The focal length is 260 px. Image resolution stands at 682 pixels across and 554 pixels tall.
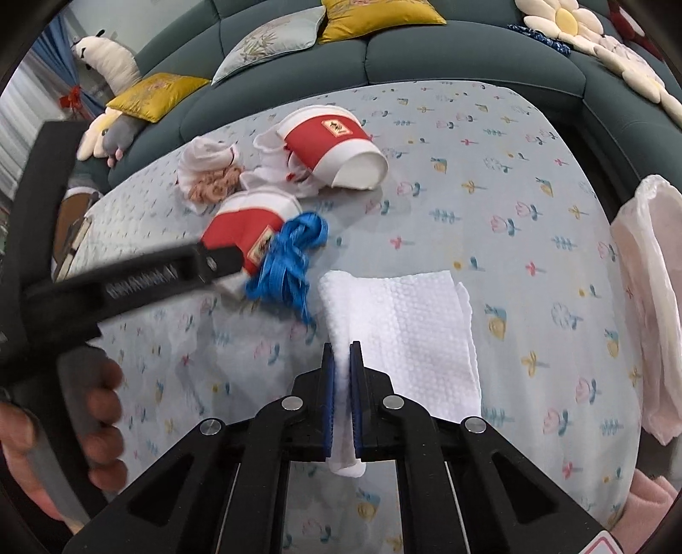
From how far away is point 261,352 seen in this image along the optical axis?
175mm

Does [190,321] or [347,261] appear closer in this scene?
[347,261]

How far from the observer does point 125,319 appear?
0.241 m

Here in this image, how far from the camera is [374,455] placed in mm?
62

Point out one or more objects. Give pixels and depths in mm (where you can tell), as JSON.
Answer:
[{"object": "pale plastic bag", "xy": [651, 298]}, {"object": "flowered tablecloth", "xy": [490, 179], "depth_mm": 182}, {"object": "white paper towel", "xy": [409, 328], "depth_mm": 146}]

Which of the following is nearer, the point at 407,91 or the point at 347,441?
the point at 347,441

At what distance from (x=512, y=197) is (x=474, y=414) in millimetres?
161

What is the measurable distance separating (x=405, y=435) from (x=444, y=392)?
0.079m

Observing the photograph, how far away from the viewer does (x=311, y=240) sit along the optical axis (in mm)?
187

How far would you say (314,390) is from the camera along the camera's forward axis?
0.280 feet

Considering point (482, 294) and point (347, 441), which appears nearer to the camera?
point (347, 441)

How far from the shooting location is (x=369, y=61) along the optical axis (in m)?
0.528

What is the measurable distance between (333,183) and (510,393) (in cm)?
18.4

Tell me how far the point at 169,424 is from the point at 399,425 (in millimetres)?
210

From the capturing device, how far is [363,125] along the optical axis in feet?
0.839

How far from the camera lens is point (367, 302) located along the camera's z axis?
153mm

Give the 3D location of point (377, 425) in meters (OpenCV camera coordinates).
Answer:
(0.010, 0.041, 0.069)

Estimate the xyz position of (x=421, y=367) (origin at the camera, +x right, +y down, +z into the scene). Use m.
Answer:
(0.043, 0.044, 0.135)
